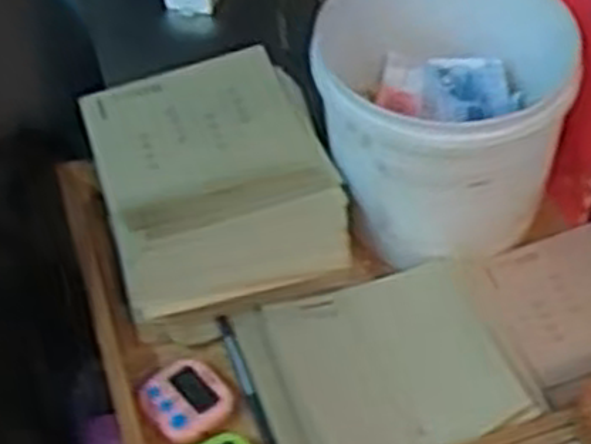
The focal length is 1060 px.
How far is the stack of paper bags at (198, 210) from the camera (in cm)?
92.5
